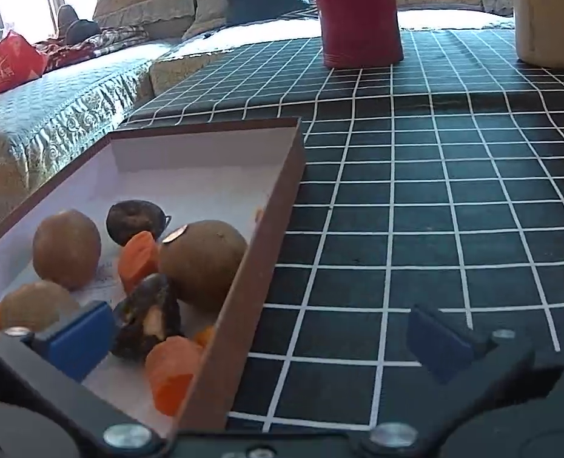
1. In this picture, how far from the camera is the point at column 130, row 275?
approximately 10.8 inches
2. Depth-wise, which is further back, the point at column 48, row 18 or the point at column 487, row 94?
the point at column 48, row 18
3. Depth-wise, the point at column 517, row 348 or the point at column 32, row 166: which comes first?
the point at column 517, row 348
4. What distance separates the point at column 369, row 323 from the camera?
approximately 9.5 inches
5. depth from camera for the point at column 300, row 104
approximately 21.6 inches
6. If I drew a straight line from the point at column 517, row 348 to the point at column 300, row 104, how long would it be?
approximately 19.9 inches
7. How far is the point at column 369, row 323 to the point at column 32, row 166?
approximately 50.3 inches
